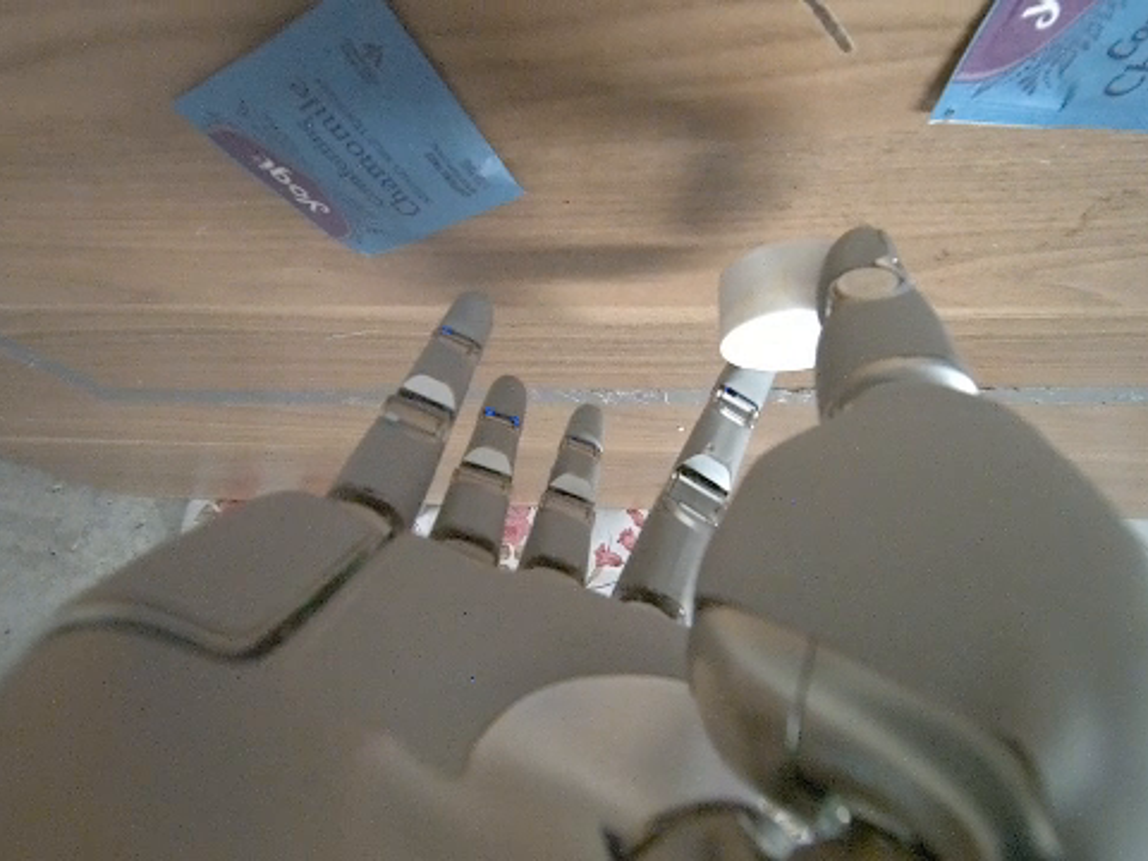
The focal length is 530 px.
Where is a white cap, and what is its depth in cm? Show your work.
Location: (768, 283)
Endpoints: (776, 245), (776, 369)
Span in pixels = 369 − 245 = 124 px
True span ≈ 3.1 cm
Depth = focal length × true span ÷ span in pixels = 530 × 3.1 ÷ 124 = 13.2 cm
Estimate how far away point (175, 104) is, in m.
0.147
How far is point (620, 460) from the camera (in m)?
0.409
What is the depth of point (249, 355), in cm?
27.7
